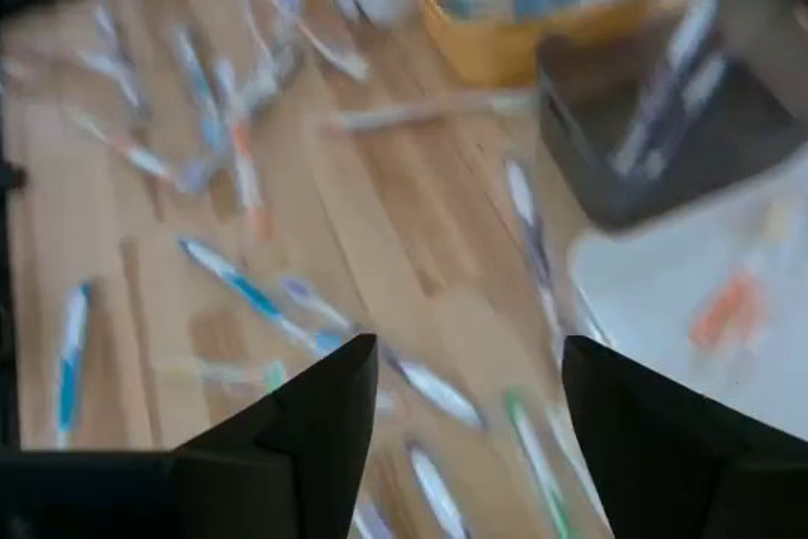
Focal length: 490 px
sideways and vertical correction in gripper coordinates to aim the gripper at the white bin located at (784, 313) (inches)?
8.8in to the right; 3.2in down.
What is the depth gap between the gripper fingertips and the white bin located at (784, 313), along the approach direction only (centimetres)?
Approximately 18.8cm.
